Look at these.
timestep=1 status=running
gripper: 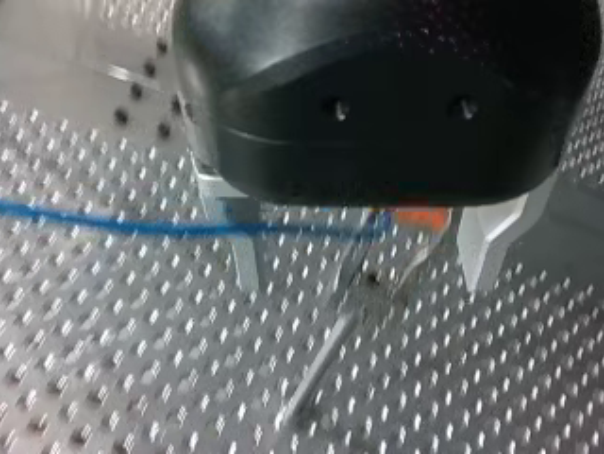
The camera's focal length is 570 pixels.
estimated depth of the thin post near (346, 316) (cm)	24.8
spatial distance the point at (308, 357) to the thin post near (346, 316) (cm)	9.1
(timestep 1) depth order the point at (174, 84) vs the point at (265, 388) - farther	point at (174, 84)
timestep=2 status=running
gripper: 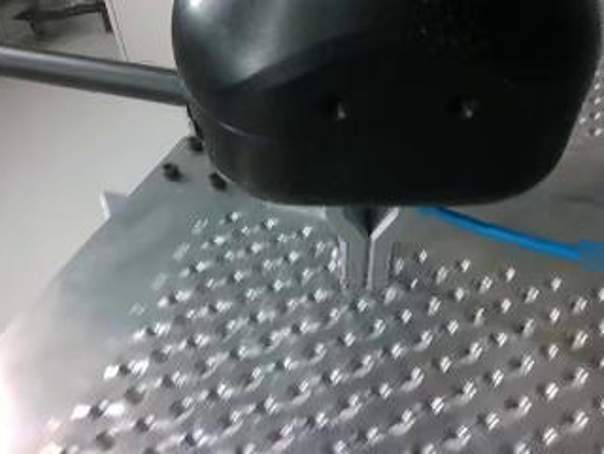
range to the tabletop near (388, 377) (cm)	22.3
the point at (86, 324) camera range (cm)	25.5
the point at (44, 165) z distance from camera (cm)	160.2
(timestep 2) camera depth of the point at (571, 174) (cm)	31.7
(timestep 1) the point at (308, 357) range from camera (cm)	33.0
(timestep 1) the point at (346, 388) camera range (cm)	32.3
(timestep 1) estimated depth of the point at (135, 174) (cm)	38.5
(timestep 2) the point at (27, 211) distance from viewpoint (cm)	147.4
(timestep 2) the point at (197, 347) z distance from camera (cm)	24.1
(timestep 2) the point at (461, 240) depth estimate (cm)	28.0
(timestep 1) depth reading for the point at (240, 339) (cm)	32.6
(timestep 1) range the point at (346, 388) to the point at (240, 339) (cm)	6.6
